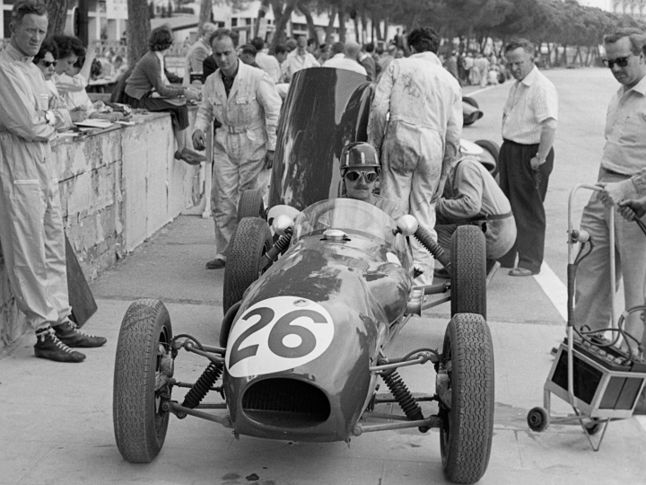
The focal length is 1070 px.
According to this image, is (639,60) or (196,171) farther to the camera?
(196,171)

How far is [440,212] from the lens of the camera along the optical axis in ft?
29.6

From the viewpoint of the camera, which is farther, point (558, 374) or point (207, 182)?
point (207, 182)

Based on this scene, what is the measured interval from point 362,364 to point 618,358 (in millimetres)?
1527

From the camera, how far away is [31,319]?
271 inches

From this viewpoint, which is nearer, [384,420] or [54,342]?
[384,420]

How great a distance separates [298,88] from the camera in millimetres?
8959

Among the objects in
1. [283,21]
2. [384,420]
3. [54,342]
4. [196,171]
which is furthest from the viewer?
[283,21]

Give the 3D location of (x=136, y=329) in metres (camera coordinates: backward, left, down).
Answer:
(-5.02, 0.87, 0.41)

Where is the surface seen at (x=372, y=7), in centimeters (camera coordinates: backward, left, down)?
(-6950, -322, -1519)

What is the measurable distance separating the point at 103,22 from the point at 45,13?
223ft

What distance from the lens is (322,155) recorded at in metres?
8.66

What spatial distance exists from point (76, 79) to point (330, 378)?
6806mm

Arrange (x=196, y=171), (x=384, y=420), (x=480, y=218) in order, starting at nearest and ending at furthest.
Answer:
1. (x=384, y=420)
2. (x=480, y=218)
3. (x=196, y=171)

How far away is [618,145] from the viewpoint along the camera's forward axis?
681 centimetres

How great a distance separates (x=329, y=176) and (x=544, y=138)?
248 cm

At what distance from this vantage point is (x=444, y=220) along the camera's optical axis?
9.15 m

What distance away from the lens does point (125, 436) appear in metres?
5.00

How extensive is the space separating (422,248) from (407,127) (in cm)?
105

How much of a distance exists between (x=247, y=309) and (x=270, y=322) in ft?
1.01

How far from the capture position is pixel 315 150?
28.5ft

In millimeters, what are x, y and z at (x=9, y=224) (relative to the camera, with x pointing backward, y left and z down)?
(-6780, 1991, -111)

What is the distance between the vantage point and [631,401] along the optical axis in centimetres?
544
